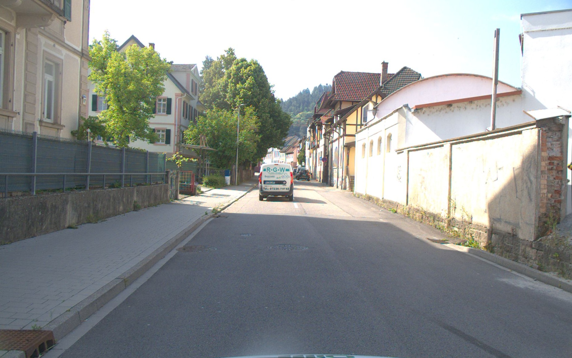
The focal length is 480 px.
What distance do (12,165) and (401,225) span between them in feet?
34.8

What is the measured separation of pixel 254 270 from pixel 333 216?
9368 millimetres

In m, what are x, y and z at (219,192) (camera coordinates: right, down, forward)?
(-4.35, 0.93, 29.19)

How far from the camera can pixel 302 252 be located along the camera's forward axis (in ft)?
30.5

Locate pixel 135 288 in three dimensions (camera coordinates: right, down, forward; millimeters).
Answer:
(-2047, 1408, 6362)

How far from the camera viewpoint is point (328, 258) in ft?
28.5

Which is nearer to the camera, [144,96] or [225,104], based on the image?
[144,96]

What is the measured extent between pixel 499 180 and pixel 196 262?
667 cm

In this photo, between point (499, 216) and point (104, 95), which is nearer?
point (499, 216)

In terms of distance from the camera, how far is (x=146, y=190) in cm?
1588

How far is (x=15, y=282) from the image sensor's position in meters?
5.74

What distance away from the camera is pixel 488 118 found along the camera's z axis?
1816 centimetres

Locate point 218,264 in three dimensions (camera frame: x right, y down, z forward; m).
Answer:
(-1.20, 1.39, 7.97)

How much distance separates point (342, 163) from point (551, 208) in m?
35.0

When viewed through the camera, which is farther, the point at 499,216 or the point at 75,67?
the point at 75,67

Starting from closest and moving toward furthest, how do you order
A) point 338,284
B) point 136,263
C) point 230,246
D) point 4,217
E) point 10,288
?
point 10,288 → point 338,284 → point 136,263 → point 4,217 → point 230,246

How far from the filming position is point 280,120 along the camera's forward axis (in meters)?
56.2

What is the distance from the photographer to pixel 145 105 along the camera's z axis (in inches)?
1773

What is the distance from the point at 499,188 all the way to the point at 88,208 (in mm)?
9307

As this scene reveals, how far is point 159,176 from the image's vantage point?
59.8 feet

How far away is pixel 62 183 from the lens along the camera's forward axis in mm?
10308

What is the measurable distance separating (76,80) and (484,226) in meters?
15.2

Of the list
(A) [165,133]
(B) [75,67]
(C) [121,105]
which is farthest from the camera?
(A) [165,133]
